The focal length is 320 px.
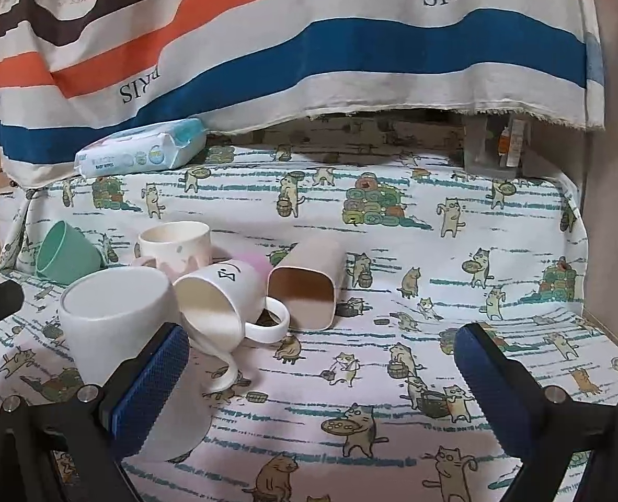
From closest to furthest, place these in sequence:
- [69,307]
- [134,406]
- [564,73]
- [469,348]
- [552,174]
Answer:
1. [134,406]
2. [469,348]
3. [69,307]
4. [564,73]
5. [552,174]

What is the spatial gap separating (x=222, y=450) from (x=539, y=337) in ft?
1.061

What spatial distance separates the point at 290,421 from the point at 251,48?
0.421m

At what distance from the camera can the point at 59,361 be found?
235 mm

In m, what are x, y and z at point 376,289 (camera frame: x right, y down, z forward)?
(0.086, 0.050, 0.404)

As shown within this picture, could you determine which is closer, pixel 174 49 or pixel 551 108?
pixel 551 108

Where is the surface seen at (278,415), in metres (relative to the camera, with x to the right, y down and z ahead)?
(-0.023, 0.120, 0.212)

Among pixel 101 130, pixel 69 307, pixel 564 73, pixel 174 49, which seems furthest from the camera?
pixel 101 130

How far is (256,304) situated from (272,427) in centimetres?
11.8

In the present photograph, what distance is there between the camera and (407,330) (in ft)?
1.049

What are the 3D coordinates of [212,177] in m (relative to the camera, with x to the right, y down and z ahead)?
(-0.124, -0.093, 0.389)

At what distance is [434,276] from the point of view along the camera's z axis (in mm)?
391

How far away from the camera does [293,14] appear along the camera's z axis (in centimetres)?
31.5

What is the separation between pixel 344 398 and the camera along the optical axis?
0.752ft

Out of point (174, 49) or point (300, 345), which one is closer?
point (300, 345)

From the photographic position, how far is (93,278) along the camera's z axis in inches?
6.79

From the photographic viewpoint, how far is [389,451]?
0.176m

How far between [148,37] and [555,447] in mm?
634

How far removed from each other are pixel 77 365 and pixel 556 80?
1.603 feet

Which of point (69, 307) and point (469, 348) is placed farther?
point (69, 307)

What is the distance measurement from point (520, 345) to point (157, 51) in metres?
0.655

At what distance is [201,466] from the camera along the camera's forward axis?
16.3 centimetres

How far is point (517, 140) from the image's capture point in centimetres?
31.5
